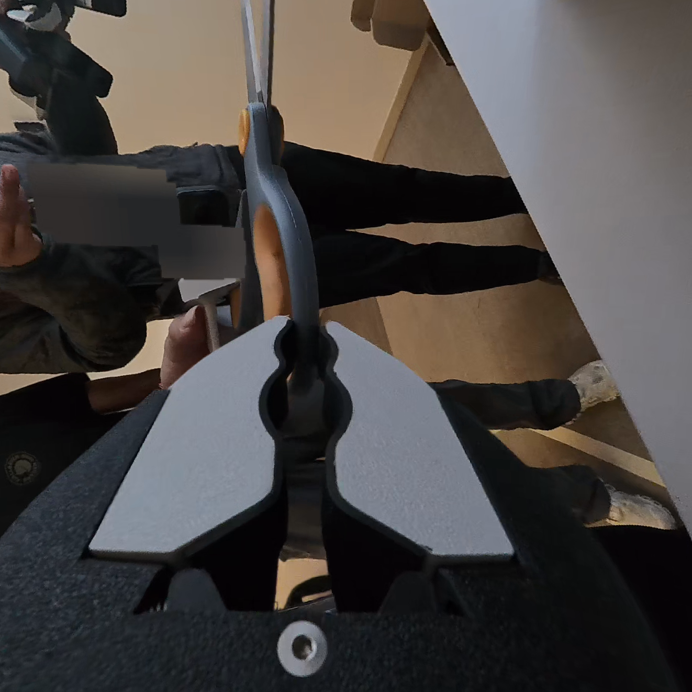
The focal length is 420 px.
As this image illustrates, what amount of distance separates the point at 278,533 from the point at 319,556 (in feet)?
2.781

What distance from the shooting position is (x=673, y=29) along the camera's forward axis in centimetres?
23.5

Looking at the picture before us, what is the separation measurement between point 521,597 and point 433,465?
25 mm

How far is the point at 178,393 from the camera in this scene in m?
0.090

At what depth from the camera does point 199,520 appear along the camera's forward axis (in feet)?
0.210

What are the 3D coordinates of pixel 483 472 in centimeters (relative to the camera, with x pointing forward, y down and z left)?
(7.9, 2.4, -2.4)

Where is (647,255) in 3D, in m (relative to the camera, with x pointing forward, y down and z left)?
(0.258, -0.050, -0.168)

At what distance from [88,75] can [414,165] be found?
4.859 feet

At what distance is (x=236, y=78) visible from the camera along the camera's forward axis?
1659mm

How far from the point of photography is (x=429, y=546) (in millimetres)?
65

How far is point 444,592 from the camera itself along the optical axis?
2.40 inches

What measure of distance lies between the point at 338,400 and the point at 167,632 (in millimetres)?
57

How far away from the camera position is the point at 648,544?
0.458m

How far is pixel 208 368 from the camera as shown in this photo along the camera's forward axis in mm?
98

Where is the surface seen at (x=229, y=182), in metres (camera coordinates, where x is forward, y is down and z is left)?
(0.819, -0.317, 0.237)

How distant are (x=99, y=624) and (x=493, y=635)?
49mm

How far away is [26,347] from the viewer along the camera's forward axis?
731 millimetres

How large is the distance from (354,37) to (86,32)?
96.8 cm
